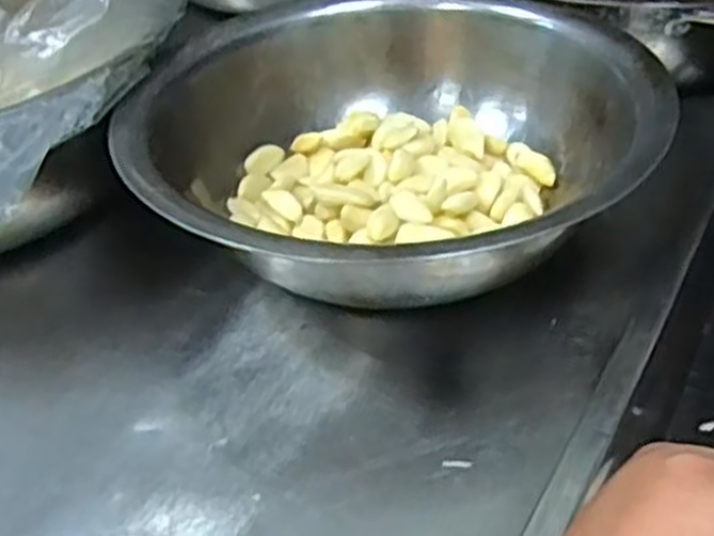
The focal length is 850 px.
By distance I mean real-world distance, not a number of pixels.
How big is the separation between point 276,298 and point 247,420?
79mm

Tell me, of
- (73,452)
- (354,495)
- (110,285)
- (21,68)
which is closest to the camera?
(354,495)

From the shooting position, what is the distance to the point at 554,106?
47.9 centimetres

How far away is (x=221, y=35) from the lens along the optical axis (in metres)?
0.528

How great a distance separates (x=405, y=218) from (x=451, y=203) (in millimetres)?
29

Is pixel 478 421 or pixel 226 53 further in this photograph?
pixel 226 53

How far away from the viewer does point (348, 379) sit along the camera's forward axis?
39.9 cm

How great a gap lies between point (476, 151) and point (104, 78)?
0.216 metres

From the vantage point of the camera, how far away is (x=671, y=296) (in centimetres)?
34.1

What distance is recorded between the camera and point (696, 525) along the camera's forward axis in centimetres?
16.8

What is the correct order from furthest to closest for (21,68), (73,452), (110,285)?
(110,285), (21,68), (73,452)

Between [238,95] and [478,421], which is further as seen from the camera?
[238,95]

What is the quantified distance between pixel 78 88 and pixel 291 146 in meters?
0.140

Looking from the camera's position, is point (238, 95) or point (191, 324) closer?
point (191, 324)

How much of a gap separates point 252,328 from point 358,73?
0.213 meters

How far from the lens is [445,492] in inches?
13.70

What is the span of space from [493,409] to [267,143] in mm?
235

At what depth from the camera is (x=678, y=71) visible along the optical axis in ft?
1.862

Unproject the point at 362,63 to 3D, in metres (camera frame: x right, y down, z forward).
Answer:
(0.004, -0.137, 0.560)

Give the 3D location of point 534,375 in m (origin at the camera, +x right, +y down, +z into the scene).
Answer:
(0.081, 0.049, 0.386)

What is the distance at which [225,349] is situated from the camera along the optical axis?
420 millimetres

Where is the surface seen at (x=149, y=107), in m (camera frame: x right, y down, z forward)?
(-0.111, -0.087, 0.462)

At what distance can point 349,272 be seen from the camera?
38.3 centimetres
